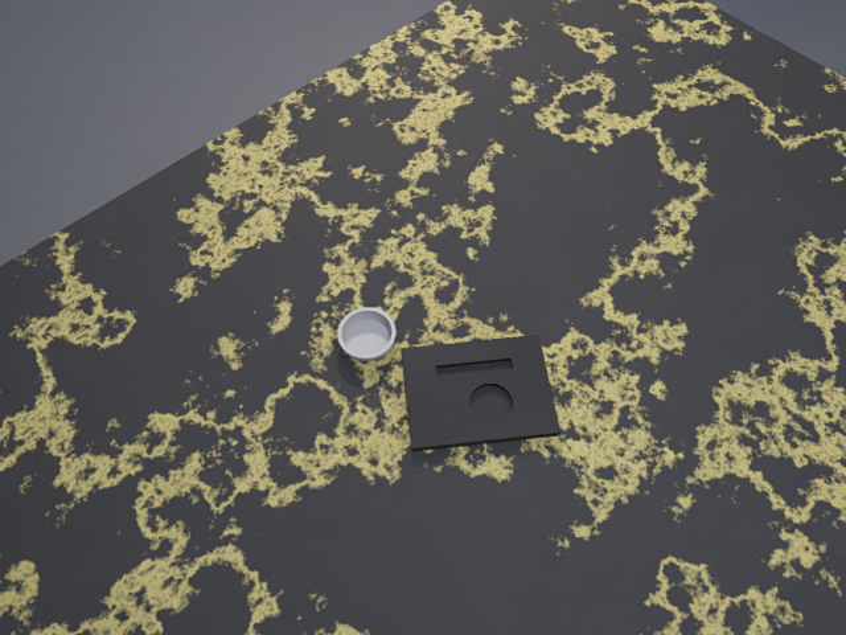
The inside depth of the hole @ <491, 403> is 0.006 m.
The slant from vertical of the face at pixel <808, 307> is 90 deg.
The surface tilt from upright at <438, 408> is 90 deg.
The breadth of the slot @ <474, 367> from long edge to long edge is 0.012 m.
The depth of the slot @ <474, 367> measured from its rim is 0.005 m.
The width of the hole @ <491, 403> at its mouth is 0.040 m.
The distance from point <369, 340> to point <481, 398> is 0.126 m.
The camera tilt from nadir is 30 deg.
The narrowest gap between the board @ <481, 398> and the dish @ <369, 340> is 0.009 m.
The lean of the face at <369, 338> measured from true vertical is 90 deg.
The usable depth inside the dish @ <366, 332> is 0.013 m.
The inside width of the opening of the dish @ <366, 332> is 0.049 m.
